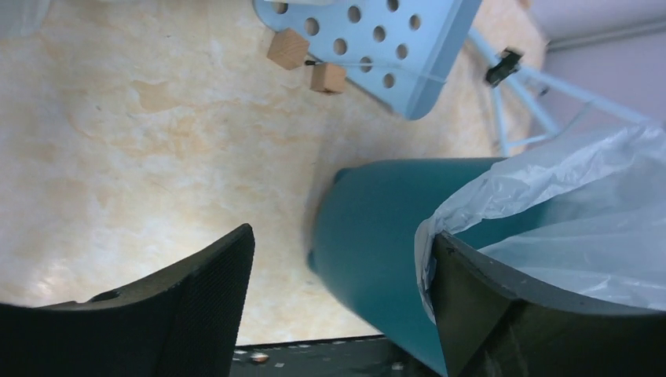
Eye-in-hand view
- If the gripper were to line up with the dark teal trash bin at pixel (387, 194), would it shift left or right?
- Right.
- How far should I advance the hand so its fingertips are level with the dark teal trash bin?
- 0.128 metres.
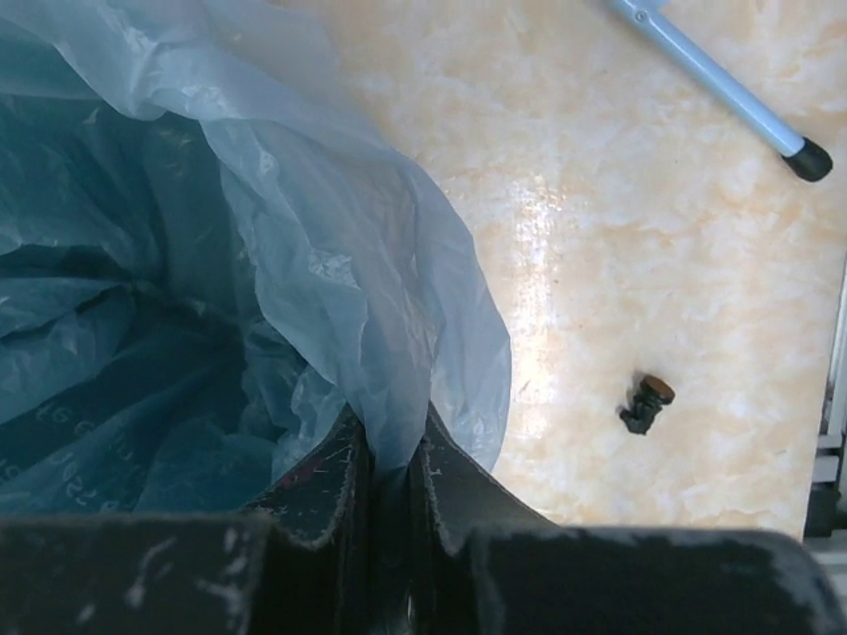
- If the gripper were to line up with the trash bag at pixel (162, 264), would it shift left or right?
- Left.
- How far should I advance the hand so its fingertips are level with the trash bag?
- 0.156 metres.
